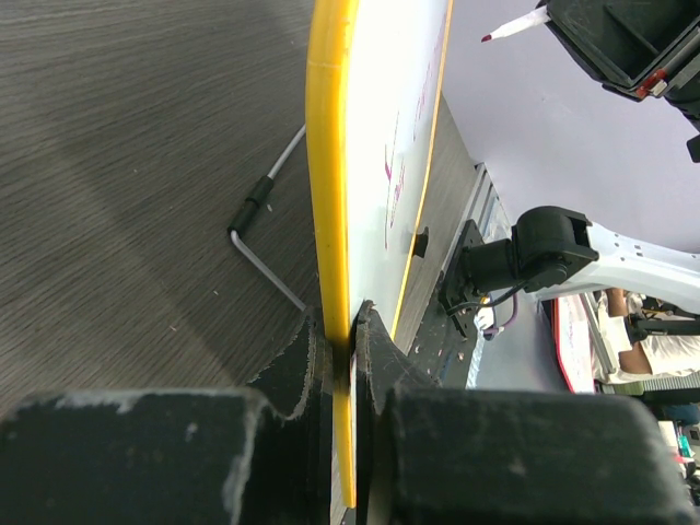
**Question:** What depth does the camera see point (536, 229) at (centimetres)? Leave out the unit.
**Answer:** 48.5

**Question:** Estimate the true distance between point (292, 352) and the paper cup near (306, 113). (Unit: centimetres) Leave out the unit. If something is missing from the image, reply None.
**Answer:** None

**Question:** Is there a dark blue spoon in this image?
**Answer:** No.

